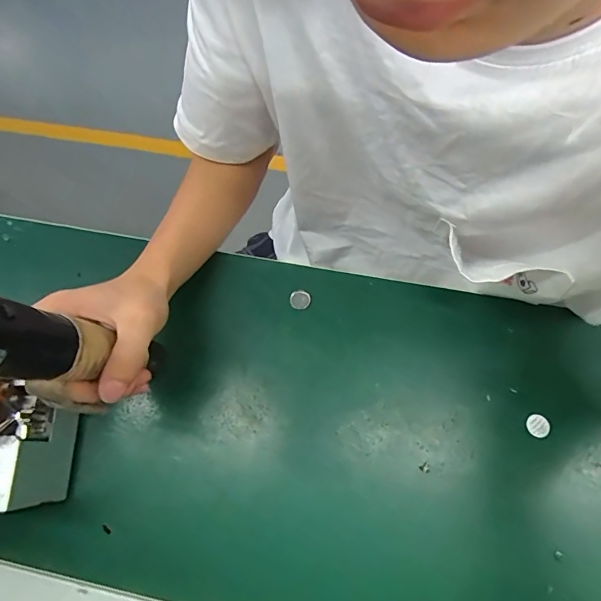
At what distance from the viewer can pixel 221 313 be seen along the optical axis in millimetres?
400

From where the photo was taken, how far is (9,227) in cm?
44.4

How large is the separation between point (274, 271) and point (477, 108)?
0.227m

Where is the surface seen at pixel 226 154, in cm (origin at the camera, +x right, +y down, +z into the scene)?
(-7.2, -14.2, 41.2)

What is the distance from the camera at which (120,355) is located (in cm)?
27.0

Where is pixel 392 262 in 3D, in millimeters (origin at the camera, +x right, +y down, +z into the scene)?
(106, -44, 489)

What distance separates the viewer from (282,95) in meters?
0.337

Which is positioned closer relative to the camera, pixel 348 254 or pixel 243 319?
pixel 243 319

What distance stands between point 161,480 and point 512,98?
368 millimetres

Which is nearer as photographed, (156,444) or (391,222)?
(156,444)

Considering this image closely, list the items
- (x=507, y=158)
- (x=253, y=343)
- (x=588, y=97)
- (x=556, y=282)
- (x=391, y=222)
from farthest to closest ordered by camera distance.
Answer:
(x=391, y=222), (x=253, y=343), (x=556, y=282), (x=507, y=158), (x=588, y=97)

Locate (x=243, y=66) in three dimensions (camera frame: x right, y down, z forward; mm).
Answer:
(-45, -185, 336)

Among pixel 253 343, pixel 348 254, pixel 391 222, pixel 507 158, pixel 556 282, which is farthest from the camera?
pixel 348 254

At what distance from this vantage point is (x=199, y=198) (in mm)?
398

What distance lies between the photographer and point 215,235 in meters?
0.409

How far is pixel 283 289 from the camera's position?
15.81 inches

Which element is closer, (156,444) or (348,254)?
(156,444)

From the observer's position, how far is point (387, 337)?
40.4 centimetres

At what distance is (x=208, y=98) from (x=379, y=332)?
0.260m

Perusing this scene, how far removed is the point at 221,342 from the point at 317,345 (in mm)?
90

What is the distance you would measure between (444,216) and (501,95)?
0.368 feet

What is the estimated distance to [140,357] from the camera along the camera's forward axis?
0.922 ft
